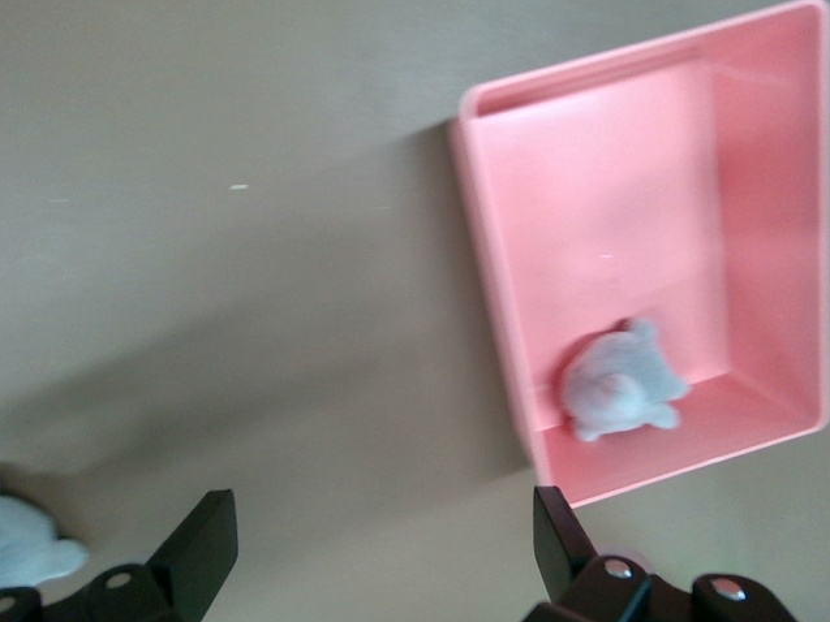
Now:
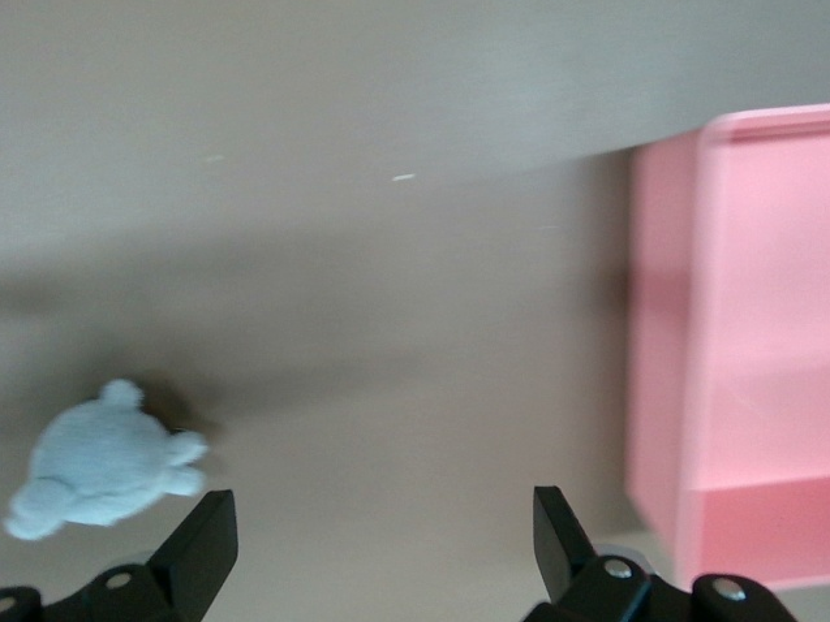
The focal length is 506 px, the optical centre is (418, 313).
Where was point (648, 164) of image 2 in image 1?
[454, 136]
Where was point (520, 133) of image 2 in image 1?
[336, 127]
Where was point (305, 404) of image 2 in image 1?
[200, 405]
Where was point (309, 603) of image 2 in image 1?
[249, 582]
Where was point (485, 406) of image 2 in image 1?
[365, 379]
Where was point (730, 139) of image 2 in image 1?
[532, 99]
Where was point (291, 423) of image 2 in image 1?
[191, 425]
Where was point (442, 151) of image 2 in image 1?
[268, 156]
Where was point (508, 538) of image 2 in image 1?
[417, 493]
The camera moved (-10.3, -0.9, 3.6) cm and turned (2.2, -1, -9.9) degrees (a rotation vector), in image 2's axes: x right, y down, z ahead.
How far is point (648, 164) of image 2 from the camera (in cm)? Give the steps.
Same point in image 1: (454, 136)
Lens distortion: small
With the camera's turn undone = (454, 136) rotated by (-2.2, 1, 9.9) degrees = (490, 167)
Parallax in x = 490 - 648 = -158 px
Pixels from centre = 490 - 418 = 72 px
Depth = (focal length * move right - pixels from centre * move ahead) / parallax = (506 * (-10.3) - 72 * 3.6) / (-158) = (-5211.8 - 259.2) / (-158) = -5471 / (-158) = 34.6 cm
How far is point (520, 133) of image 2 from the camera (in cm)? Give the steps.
Same point in image 1: (336, 127)
Lens distortion: small
With the camera's turn undone = (336, 127) rotated by (-2.2, 1, 9.9) degrees = (377, 139)
Parallax in x = 377 - 520 = -143 px
Pixels from centre = 377 - 418 = -41 px
Depth = (focal length * move right - pixels from centre * move ahead) / parallax = (506 * (-10.3) - (-41) * 3.6) / (-143) = (-5211.8 - (-147.6)) / (-143) = -5064.2 / (-143) = 35.4 cm
